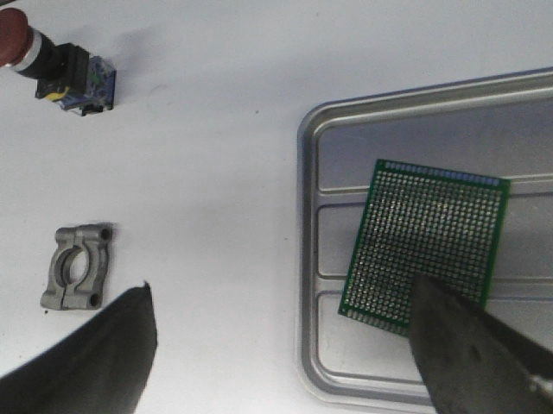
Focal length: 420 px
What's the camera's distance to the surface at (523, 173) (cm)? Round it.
Close to 19 cm.
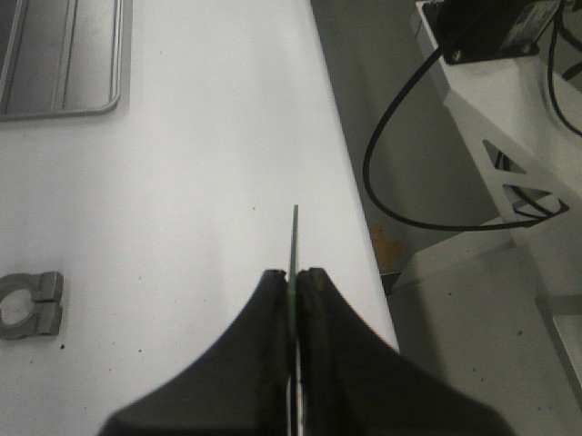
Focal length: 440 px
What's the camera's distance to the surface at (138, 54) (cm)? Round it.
Close to 40 cm.
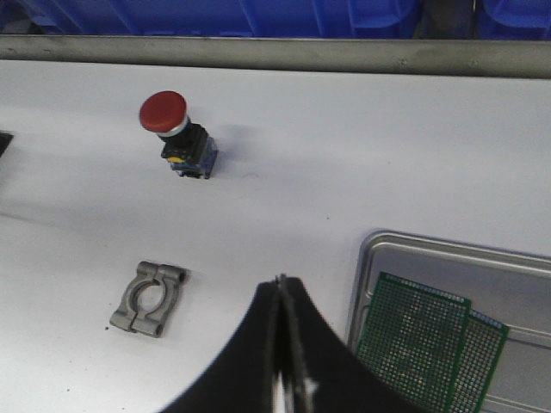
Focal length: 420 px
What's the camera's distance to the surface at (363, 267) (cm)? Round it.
Close to 30 cm.
